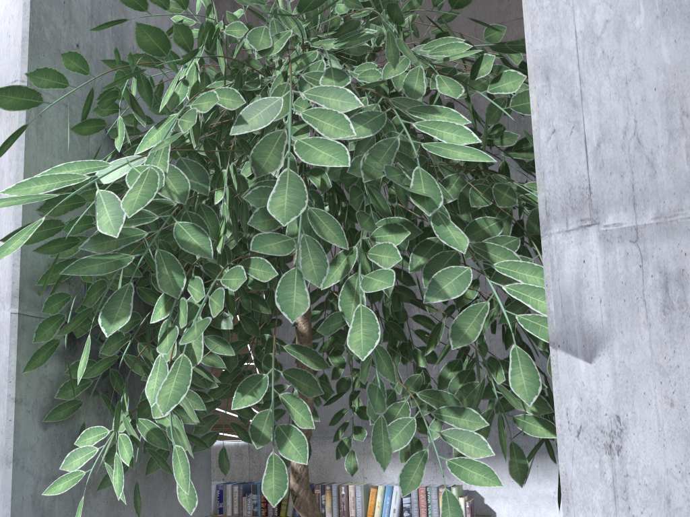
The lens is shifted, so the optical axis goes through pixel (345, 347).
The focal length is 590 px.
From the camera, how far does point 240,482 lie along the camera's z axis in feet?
15.0

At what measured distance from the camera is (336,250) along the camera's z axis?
4467 mm

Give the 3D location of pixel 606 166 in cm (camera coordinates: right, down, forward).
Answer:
(26, -18, 58)

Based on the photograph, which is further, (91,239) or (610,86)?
(91,239)

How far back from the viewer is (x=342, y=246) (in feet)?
2.28

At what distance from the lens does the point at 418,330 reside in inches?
50.8

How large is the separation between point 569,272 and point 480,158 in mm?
154

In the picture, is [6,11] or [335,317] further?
[6,11]

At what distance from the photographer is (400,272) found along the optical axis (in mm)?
1346

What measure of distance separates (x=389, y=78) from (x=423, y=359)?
0.54 metres

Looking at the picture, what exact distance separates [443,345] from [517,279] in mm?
3468

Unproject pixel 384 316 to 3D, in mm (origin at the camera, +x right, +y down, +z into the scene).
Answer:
(87, -69, 1302)

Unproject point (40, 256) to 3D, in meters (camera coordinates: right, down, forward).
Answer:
(-0.47, -0.14, 0.92)

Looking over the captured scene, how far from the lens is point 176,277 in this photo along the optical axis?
27.7 inches

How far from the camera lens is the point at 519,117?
13.3ft

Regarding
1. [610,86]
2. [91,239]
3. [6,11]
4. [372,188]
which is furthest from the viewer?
[6,11]

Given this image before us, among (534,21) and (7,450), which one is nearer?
(534,21)

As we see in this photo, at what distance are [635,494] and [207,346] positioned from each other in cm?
72

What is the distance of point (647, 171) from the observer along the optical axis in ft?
1.86

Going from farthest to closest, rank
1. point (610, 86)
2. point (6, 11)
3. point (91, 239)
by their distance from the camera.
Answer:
point (6, 11) → point (91, 239) → point (610, 86)

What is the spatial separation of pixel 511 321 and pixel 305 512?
451mm

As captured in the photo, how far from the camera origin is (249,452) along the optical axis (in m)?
4.55

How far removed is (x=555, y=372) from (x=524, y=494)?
3.46 meters
